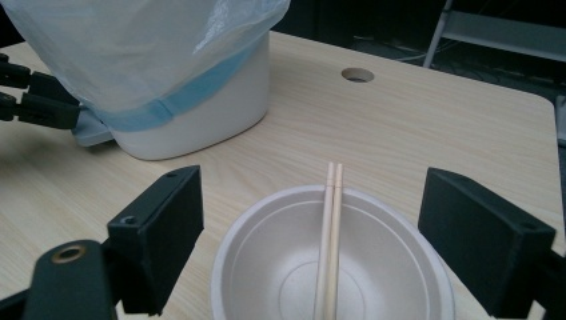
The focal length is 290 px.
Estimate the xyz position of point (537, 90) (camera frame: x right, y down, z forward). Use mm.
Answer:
(1571, -432, 1778)

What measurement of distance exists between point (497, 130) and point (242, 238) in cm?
32.8

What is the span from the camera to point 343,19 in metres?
1.937

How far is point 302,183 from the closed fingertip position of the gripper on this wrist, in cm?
16.2

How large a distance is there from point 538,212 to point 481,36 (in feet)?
5.837

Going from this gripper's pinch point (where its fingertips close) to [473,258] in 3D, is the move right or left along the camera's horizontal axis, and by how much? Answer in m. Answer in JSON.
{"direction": "right", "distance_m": 0.042}

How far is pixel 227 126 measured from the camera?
0.303 m

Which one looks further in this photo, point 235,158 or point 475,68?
point 475,68

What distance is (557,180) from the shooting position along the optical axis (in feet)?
0.913

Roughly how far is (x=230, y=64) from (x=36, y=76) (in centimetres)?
18.4

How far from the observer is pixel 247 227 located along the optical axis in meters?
0.189

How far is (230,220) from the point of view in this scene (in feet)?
0.793

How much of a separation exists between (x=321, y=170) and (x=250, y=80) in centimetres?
11.3

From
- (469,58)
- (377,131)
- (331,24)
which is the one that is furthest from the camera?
(469,58)

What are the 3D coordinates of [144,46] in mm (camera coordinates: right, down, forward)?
(-97, -80, 203)

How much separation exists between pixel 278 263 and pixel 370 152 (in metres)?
0.160

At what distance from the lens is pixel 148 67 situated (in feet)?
0.708

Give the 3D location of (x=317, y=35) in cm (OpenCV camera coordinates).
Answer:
(20.0, -72.4, 168.1)

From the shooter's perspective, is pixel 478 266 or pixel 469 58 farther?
pixel 469 58

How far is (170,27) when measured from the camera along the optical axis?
200 mm

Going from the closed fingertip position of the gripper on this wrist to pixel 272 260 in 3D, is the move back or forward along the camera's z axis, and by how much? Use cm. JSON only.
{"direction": "forward", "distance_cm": 9.4}

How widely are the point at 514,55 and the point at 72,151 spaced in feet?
7.918

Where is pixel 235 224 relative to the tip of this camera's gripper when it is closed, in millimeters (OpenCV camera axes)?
(-39, 35, 74)

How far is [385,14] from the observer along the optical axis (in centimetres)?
201.6

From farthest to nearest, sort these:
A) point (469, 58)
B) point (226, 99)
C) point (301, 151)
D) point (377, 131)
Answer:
point (469, 58) → point (377, 131) → point (301, 151) → point (226, 99)

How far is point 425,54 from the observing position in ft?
6.554
